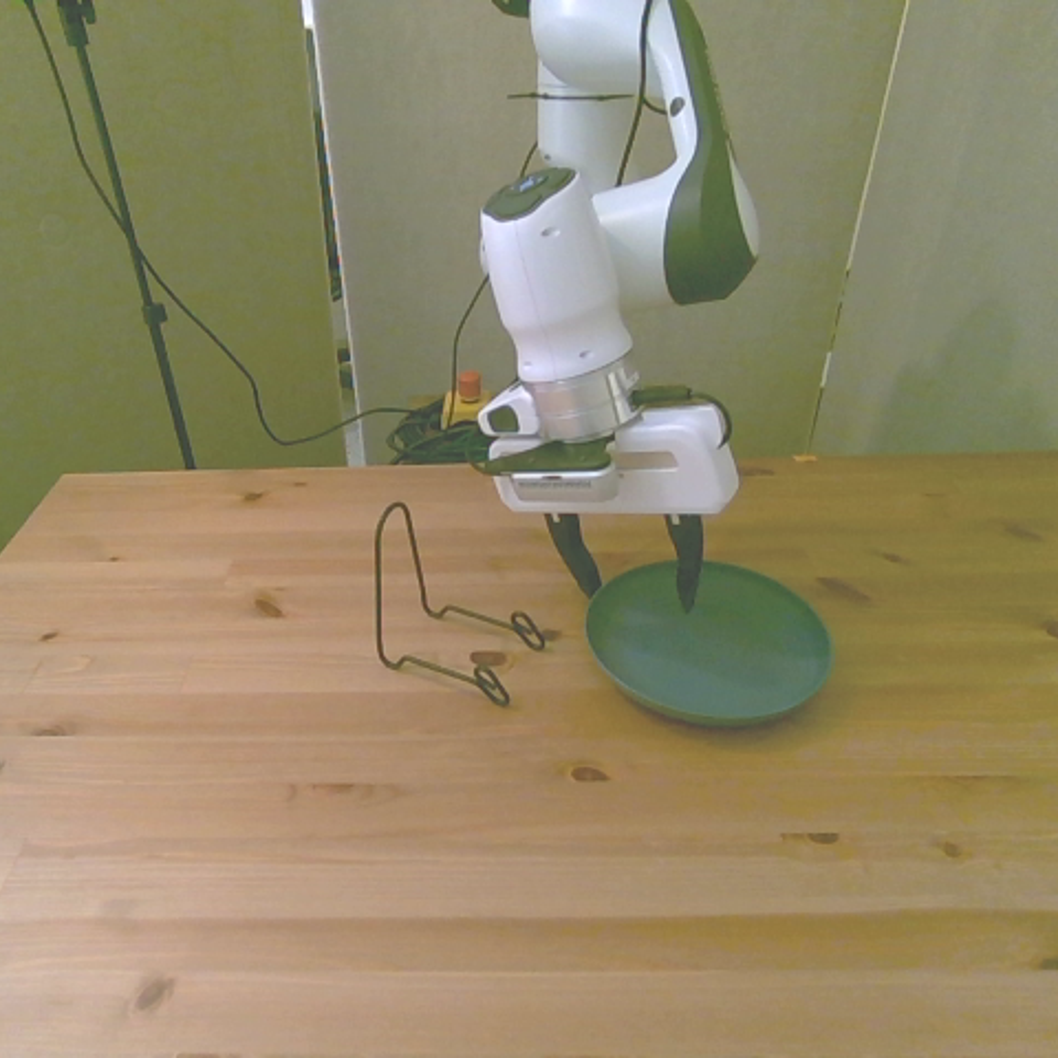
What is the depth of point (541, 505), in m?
0.721
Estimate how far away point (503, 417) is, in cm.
67.4
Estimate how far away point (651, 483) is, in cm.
64.6
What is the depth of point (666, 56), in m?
0.658
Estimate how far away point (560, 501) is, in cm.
70.5
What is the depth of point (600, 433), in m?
0.627
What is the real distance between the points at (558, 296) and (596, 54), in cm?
25.9
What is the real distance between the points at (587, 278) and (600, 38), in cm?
24.6
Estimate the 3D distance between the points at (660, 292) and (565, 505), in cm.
18.0
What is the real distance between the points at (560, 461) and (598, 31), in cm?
34.2
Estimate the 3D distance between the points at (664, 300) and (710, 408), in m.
0.103
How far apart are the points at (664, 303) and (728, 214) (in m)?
0.079
